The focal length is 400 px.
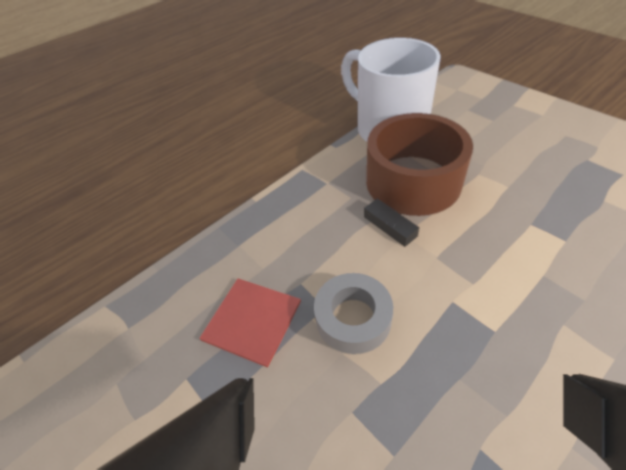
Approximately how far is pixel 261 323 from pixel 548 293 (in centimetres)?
22.0

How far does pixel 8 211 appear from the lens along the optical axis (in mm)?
417

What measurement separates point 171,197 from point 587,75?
0.521 meters

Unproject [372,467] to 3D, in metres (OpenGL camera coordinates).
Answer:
(0.036, -0.139, -0.238)

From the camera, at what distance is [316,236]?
1.174 feet

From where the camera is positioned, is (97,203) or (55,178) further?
(55,178)

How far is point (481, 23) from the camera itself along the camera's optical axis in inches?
24.10

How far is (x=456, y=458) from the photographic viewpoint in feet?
0.778

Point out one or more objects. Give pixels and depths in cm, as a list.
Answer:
- tile [251, 321]: 30.3 cm
- mug [391, 88]: 37.7 cm
- block [391, 222]: 34.4 cm

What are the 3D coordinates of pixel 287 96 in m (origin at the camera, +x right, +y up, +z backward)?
(-0.034, 0.182, -0.520)

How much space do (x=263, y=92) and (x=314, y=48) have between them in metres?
0.135

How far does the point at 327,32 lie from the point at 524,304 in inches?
20.53

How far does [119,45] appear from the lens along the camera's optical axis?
2.186 feet

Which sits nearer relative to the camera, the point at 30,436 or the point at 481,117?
the point at 30,436

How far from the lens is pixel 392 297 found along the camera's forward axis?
12.26 inches

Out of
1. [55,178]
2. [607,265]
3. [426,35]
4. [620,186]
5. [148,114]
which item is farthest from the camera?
[426,35]

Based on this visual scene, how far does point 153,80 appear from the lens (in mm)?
577

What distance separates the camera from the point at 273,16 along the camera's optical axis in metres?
0.694
